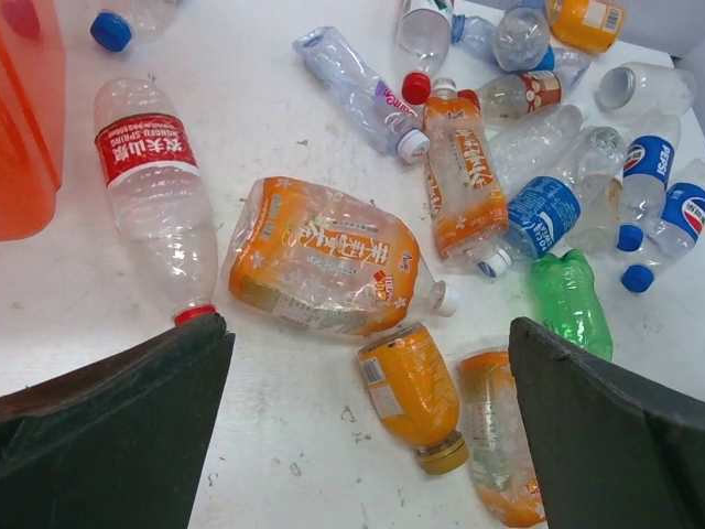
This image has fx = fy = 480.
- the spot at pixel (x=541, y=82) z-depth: 562 mm
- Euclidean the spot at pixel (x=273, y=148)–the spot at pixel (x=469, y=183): 197 mm
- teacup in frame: No
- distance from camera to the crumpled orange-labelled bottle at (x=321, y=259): 378 mm
